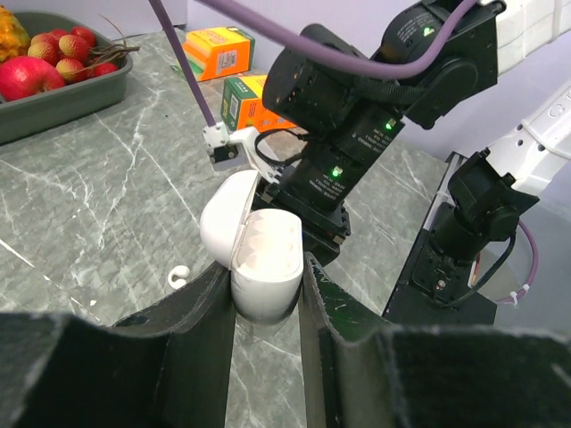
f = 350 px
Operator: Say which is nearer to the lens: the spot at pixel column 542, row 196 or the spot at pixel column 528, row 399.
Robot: spot at pixel column 528, row 399
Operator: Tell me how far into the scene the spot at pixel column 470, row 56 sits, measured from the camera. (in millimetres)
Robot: 243
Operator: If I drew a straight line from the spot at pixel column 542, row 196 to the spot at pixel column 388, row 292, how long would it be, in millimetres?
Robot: 454
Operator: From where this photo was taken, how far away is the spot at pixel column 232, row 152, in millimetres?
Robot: 323
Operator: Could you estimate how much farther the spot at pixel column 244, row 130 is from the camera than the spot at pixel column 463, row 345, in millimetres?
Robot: 290
